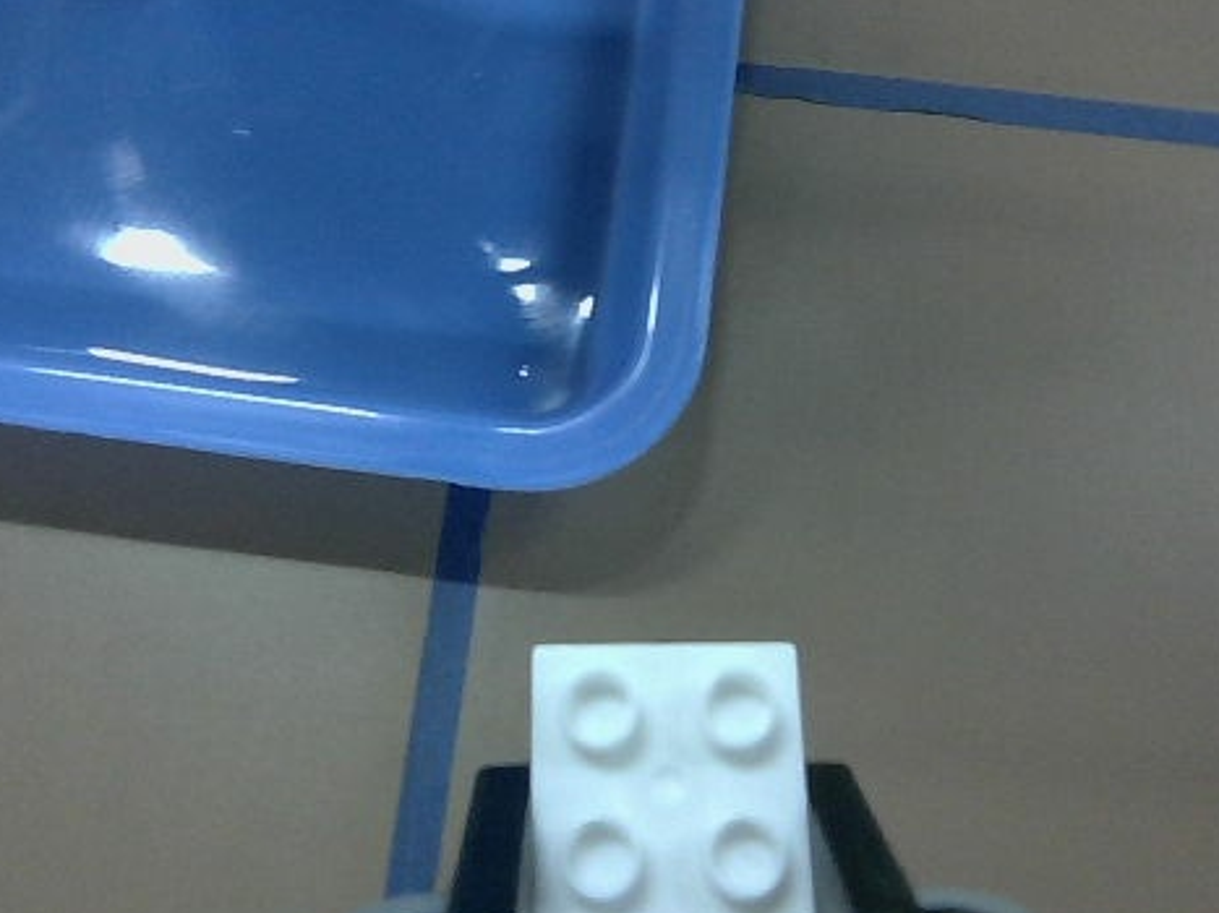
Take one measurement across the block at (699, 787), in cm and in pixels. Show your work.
Physical size: about 3.1 cm
Endpoints: (533, 787), (805, 787)
Apparent size = 805 - 533 = 272 px
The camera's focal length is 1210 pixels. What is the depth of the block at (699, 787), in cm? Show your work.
Distance = focal length * physical size / apparent size = 1210 * 3.1 / 272 = 13.8 cm
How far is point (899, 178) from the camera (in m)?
0.30
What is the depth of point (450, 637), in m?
0.26
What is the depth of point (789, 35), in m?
0.32
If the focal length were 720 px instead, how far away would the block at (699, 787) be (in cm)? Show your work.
Distance = focal length * physical size / apparent size = 720 * 3.1 / 272 = 8.2 cm
